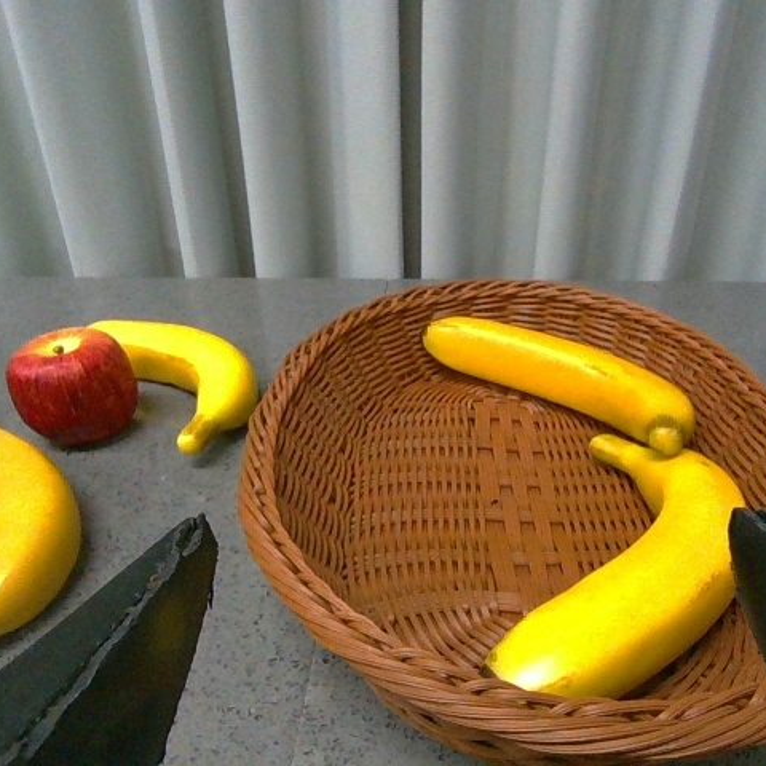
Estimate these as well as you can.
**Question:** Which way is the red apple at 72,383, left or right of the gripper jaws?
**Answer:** left

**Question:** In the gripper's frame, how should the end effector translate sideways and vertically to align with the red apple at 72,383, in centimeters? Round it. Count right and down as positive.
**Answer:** -20, 11

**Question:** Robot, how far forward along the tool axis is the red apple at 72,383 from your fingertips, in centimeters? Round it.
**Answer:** 24

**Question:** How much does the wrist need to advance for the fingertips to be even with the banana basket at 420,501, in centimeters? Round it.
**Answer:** 18

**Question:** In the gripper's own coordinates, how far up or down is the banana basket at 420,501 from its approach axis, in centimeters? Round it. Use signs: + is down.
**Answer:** 15

